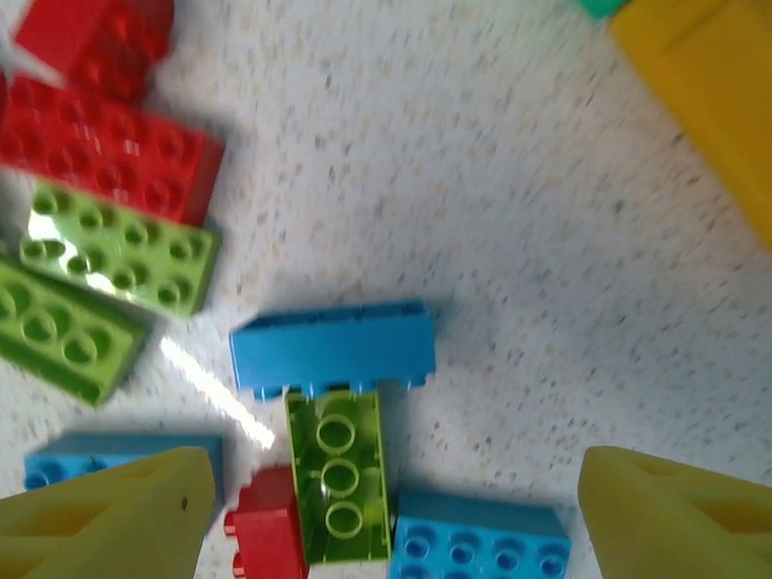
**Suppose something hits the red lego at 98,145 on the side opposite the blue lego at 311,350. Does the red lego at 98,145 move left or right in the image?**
right

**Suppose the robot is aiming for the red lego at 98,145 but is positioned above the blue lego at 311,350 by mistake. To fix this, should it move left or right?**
left

